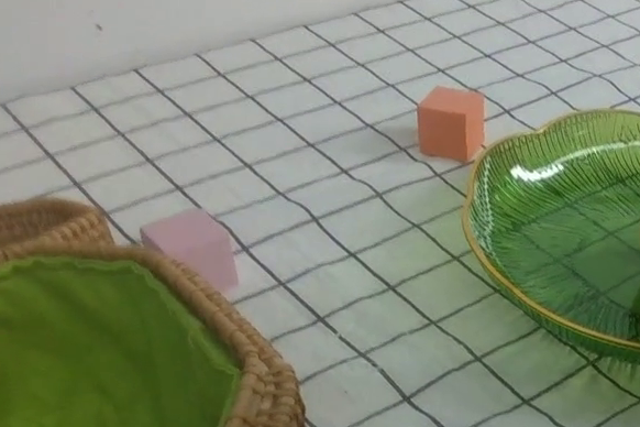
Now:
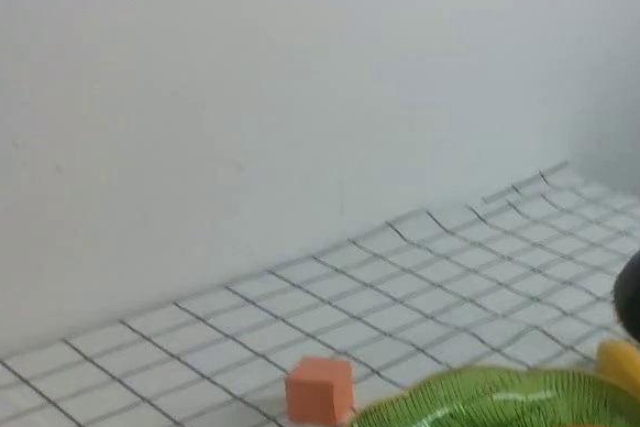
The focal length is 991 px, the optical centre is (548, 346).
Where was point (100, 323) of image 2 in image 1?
[232, 40]
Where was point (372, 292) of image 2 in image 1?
[504, 30]
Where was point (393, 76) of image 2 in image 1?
out of view
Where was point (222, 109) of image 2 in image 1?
out of view
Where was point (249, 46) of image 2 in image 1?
out of view
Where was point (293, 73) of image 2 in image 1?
out of view
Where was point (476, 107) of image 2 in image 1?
out of view
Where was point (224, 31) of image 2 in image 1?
out of view
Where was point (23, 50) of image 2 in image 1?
out of view
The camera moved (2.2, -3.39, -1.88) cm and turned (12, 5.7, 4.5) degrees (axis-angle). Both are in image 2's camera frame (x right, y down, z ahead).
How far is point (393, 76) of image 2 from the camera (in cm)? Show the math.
In image 1: out of view, so can't triangulate
Depth by eye: about 100.4 cm
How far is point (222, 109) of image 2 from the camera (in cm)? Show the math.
In image 1: out of view, so can't triangulate
Depth by eye: about 86.3 cm
